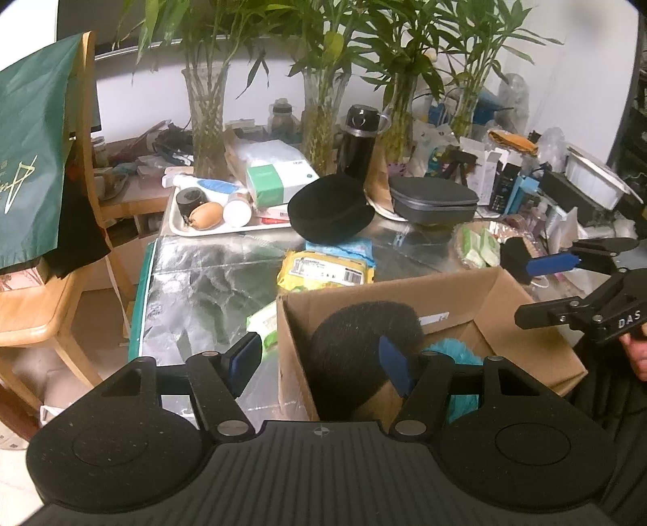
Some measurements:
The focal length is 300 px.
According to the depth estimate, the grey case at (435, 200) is 23.4 in from the camera.
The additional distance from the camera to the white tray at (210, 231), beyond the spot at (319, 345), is 11.0 in.
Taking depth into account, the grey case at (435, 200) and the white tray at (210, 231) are 18.1 in apart.
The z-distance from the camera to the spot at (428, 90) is 42.6 in.
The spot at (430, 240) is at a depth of 24.8 in.
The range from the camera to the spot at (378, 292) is 10.3 in.
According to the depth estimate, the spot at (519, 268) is 20.8 in from the camera.
